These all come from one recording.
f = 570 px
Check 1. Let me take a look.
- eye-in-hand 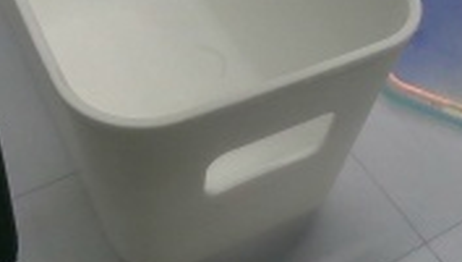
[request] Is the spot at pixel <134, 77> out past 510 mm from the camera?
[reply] No.
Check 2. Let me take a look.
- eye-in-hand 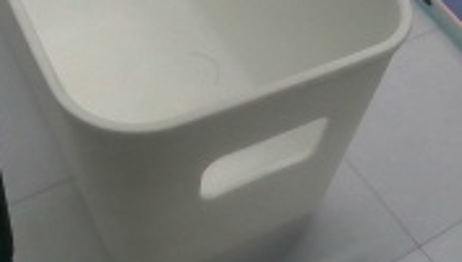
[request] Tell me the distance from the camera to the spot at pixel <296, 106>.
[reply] 145 mm.
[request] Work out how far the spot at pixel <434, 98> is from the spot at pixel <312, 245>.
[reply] 102 mm.
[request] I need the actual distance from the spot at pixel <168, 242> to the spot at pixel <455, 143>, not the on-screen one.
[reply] 144 mm.
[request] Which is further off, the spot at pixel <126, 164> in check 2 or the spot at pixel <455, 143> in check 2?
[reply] The spot at pixel <455, 143> in check 2.
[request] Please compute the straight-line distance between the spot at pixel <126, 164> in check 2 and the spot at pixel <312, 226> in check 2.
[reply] 106 mm.
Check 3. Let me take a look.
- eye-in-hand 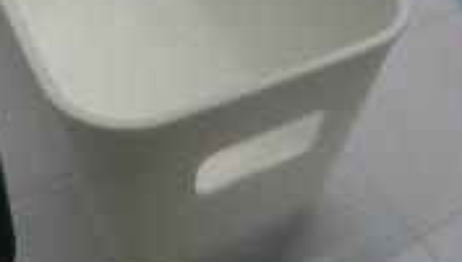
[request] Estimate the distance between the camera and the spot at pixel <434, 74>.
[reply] 269 mm.
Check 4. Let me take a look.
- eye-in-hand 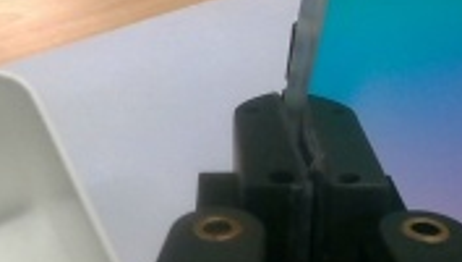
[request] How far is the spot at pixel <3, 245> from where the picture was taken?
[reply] 285 mm.
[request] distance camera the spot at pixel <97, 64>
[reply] 371 mm.
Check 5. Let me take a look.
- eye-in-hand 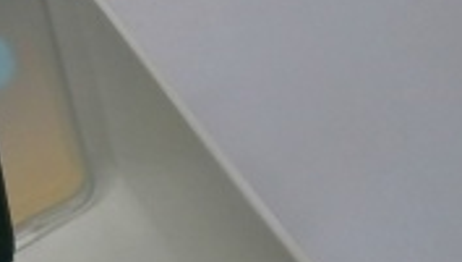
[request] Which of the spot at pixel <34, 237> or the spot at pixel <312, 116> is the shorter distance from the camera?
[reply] The spot at pixel <34, 237>.
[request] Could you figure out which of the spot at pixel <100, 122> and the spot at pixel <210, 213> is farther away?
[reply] The spot at pixel <100, 122>.
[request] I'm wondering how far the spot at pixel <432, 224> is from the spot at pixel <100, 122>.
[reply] 156 mm.
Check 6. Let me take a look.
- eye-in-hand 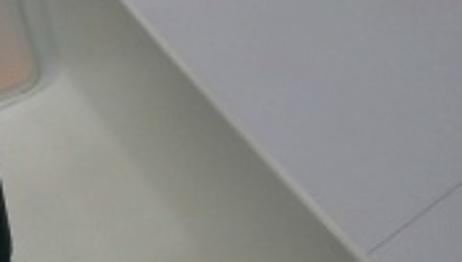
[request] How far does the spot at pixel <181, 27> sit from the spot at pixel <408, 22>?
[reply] 144 mm.
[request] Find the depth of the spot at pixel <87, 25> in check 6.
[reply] 248 mm.
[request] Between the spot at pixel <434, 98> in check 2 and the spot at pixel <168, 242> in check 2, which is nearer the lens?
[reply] The spot at pixel <168, 242> in check 2.
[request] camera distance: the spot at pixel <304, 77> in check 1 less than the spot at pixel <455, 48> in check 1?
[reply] Yes.
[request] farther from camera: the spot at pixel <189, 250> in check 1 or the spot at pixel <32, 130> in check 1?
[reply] The spot at pixel <32, 130> in check 1.
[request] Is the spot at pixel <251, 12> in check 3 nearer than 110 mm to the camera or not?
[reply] No.
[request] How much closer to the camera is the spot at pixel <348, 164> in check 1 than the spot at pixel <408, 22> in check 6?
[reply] 130 mm.
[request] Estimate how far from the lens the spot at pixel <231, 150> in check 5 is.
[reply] 275 mm.
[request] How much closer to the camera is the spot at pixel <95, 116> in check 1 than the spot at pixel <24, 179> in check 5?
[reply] 118 mm.
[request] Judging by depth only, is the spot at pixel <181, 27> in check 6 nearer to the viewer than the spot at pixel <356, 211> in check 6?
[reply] No.
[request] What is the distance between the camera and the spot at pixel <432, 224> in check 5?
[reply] 258 mm.
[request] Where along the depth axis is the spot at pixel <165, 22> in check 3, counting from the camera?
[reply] 279 mm.
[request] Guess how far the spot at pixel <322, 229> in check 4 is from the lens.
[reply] 85 mm.
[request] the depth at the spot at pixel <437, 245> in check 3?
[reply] 213 mm.
